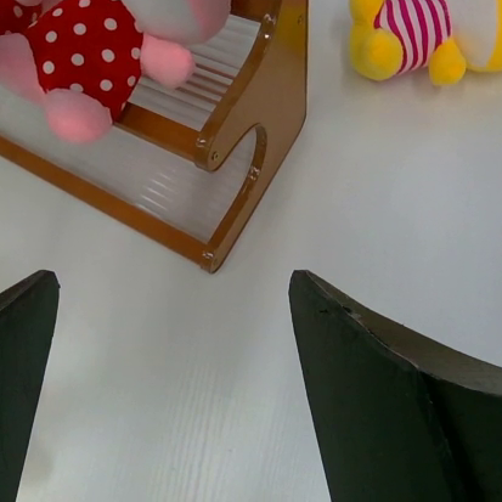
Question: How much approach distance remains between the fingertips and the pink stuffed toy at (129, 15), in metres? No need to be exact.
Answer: roughly 0.22 m

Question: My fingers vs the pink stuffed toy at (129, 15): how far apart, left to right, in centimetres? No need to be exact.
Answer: left by 3 cm

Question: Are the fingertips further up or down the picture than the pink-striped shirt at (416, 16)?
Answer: down

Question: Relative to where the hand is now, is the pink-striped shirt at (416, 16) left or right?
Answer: right

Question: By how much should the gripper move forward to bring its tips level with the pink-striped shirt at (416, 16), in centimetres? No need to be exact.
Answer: roughly 34 cm

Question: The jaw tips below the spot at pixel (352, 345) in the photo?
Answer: no

